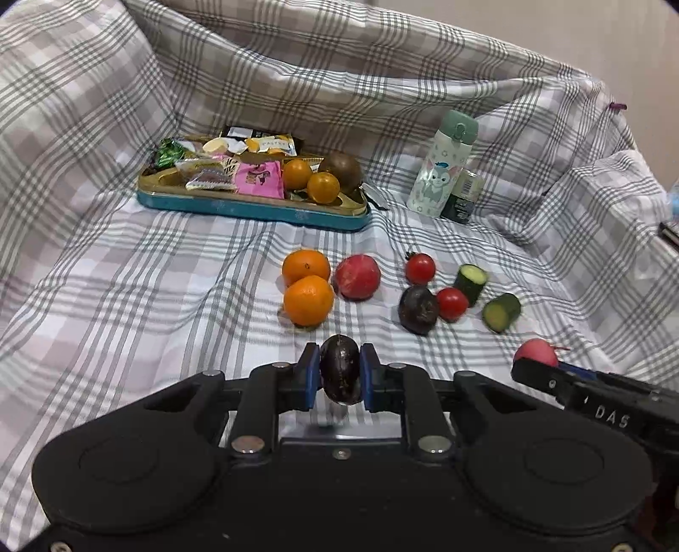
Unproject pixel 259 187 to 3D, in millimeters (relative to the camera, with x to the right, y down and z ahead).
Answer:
(-101, -108, 363)

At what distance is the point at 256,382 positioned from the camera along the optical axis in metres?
0.09

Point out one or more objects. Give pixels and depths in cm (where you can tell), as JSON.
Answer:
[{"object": "pale green bottle", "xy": [441, 166], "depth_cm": 46.9}, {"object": "blue tin tray", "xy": [255, 210], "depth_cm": 35.5}, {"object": "red radish", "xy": [357, 277], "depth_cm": 28.5}, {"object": "dark purple fruit", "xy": [340, 367], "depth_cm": 14.2}, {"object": "dark can", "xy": [463, 198], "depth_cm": 51.4}, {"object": "brown fruit", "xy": [342, 170]}]

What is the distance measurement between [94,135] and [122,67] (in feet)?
0.41

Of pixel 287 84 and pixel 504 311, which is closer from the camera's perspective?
pixel 504 311

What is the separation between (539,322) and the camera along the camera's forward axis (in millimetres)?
355

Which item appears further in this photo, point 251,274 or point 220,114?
point 220,114

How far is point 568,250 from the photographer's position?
0.46 meters

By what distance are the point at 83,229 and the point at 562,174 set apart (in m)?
0.78

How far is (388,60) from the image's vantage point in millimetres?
443

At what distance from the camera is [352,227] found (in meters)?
0.39

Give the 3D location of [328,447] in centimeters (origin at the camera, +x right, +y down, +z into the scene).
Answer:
(-0.3, 3.6, 6.0)

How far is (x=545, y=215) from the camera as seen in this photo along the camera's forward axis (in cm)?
50.0

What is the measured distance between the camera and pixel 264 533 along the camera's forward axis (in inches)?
1.46

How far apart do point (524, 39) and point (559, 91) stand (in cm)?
12.7

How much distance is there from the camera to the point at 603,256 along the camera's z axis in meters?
0.38

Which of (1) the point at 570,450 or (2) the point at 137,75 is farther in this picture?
(2) the point at 137,75

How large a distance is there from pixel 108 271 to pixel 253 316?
148 millimetres
